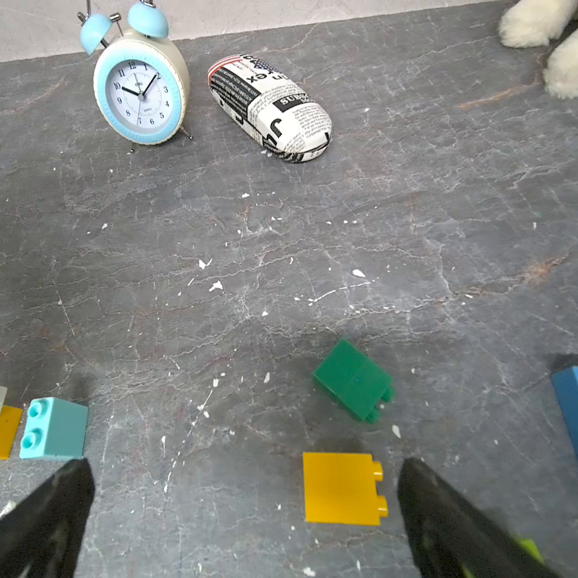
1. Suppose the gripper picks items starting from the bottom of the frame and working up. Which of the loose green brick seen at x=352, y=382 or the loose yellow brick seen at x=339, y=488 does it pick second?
the loose green brick
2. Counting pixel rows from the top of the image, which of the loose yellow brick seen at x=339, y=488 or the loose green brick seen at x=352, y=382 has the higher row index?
the loose yellow brick
